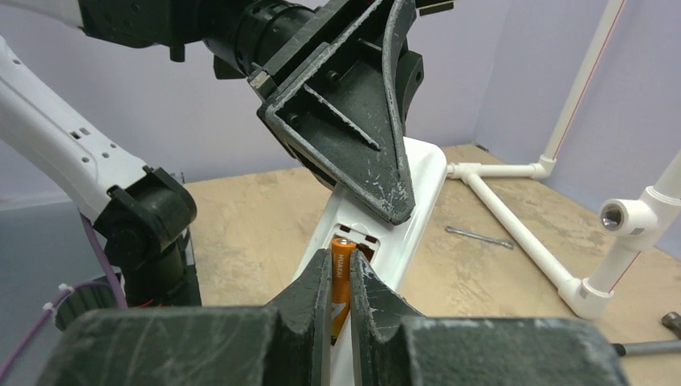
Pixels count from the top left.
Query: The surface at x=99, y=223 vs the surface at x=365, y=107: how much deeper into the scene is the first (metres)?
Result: approx. 0.173 m
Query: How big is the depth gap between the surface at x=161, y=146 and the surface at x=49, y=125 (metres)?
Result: approx. 0.308 m
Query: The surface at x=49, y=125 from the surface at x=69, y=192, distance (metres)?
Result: approx. 0.064 m
